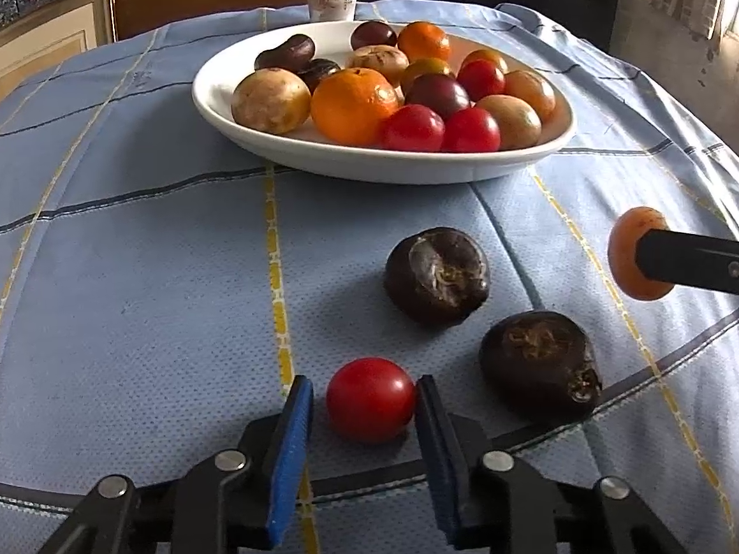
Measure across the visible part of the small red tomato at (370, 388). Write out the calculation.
Physical size ≈ 2.7 cm
Endpoints: (370, 356), (370, 445)
Size in pixels = 445 - 356 = 89 px
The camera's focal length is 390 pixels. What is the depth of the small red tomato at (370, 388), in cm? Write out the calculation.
Depth = focal length · physical size / size in pixels = 390 · 2.7 / 89 = 11.8 cm
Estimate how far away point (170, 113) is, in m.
0.26
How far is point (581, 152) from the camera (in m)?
0.25
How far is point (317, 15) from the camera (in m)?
0.39
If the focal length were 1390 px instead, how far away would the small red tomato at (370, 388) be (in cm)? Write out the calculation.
Depth = focal length · physical size / size in pixels = 1390 · 2.7 / 89 = 42.2 cm
